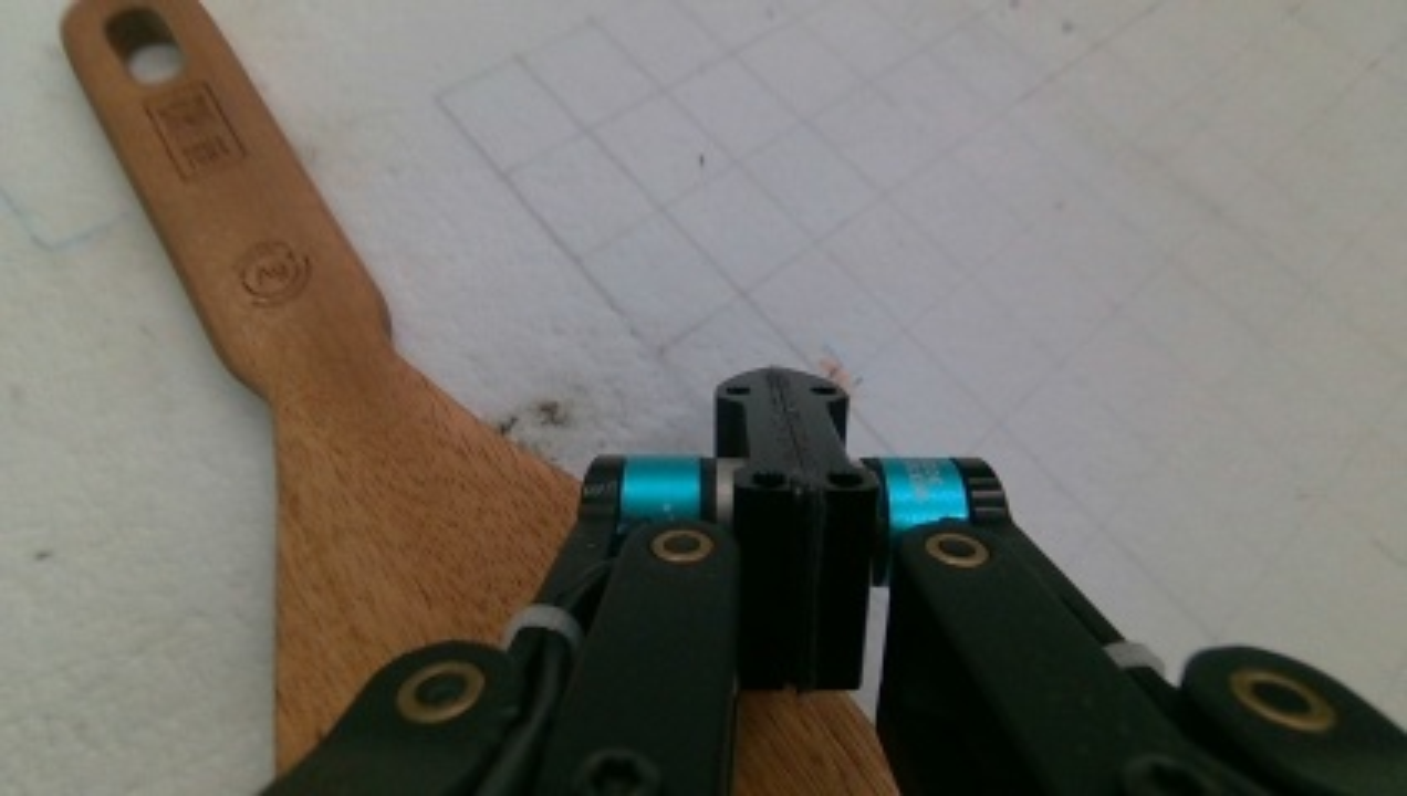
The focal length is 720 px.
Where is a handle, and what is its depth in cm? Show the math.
Location: (287, 296)
Endpoints: (157, 226), (288, 147)
Size in pixels = sqrt((288 - 157)^2 + (226 - 147)^2) = 153 px
True size ≈ 2.5 cm
Depth = focal length * true size / size in pixels = 720 * 2.5 / 153 = 11.8 cm
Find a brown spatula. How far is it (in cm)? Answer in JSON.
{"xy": [423, 509], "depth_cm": 10.4}
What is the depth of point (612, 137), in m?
0.144
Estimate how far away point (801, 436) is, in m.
0.085
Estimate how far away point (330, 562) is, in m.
0.101
